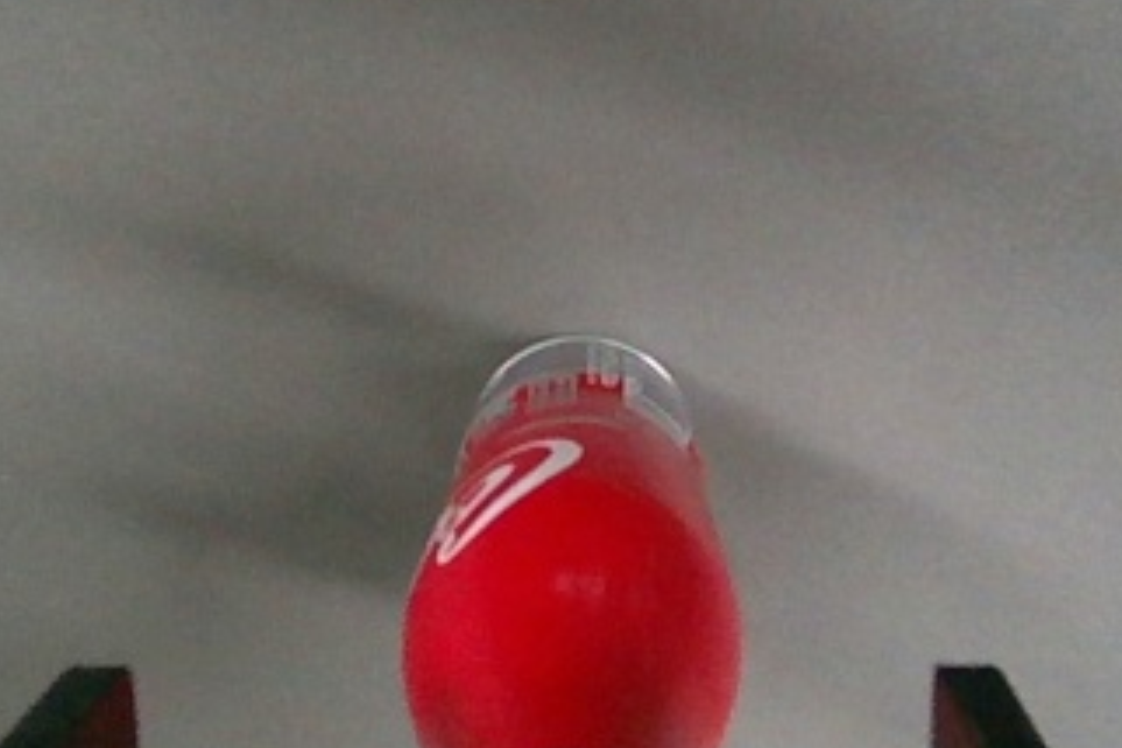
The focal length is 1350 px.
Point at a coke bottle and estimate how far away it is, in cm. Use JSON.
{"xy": [561, 739], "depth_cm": 15.0}
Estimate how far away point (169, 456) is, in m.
0.302
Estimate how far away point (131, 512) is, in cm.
30.3
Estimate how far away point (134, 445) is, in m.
0.301
